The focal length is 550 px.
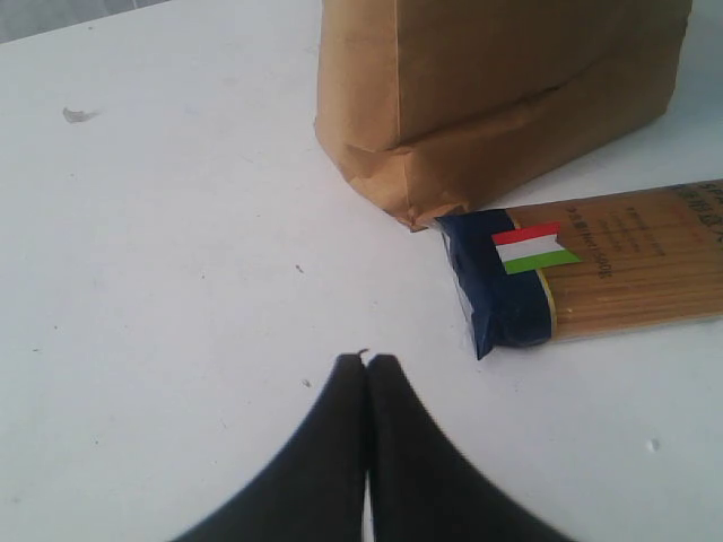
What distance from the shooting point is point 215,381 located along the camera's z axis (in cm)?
27.5

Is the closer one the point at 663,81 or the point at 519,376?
the point at 519,376

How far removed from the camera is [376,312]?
29.8 cm

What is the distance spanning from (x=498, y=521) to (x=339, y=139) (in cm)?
29.3

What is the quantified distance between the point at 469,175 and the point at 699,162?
159 mm

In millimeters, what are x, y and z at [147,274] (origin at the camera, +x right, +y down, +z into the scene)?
(-126, 17, 333)

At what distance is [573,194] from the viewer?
35.1cm

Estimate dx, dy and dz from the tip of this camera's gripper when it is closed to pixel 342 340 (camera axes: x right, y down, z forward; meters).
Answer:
(-0.010, 0.017, 0.167)

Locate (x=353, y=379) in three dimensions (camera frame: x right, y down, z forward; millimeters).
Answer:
(-1, 25, 102)

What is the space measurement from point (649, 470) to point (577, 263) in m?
0.095

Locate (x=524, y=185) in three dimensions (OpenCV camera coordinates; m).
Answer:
(0.107, -0.039, 0.361)

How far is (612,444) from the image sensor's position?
23.5cm

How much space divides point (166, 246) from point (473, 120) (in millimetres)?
201

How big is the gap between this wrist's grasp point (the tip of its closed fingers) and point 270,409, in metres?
0.155

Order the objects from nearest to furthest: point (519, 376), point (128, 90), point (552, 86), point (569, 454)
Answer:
point (569, 454) → point (519, 376) → point (552, 86) → point (128, 90)

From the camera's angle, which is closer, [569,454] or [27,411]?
[569,454]

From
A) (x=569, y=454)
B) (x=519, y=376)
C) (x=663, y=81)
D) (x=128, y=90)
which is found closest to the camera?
(x=569, y=454)

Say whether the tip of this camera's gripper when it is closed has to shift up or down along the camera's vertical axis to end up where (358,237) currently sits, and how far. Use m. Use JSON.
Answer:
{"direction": "up", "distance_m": 0.037}

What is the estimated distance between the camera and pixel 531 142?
1.090 ft

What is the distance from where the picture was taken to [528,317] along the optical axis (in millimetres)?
260

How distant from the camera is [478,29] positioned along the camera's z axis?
26.5 centimetres

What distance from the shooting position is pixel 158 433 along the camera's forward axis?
25.8 cm

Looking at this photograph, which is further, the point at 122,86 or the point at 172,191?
the point at 122,86

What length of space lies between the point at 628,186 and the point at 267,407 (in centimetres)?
25.6

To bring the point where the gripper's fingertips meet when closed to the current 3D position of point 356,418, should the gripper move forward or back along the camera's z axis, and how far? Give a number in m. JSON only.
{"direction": "back", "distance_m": 0.031}

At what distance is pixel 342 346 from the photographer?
0.930ft

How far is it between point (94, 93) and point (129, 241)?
0.705 feet
